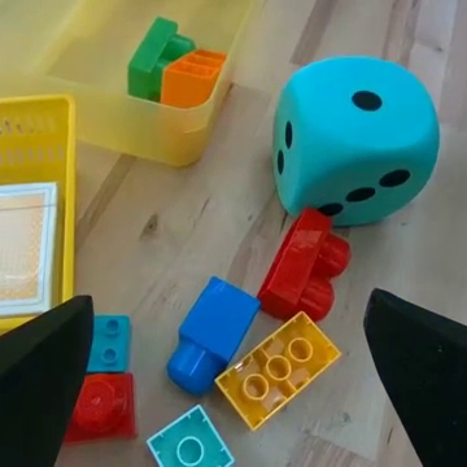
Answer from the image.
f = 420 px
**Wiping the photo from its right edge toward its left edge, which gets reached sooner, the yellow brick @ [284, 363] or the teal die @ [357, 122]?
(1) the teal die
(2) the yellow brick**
1

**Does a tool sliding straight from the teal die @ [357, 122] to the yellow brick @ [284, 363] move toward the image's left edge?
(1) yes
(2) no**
1

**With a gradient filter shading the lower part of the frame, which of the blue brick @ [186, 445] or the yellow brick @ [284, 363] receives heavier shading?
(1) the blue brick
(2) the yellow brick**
1

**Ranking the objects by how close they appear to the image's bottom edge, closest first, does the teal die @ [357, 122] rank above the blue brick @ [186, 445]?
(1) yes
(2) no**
2

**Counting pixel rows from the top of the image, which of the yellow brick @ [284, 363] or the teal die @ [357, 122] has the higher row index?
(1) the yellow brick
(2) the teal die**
1

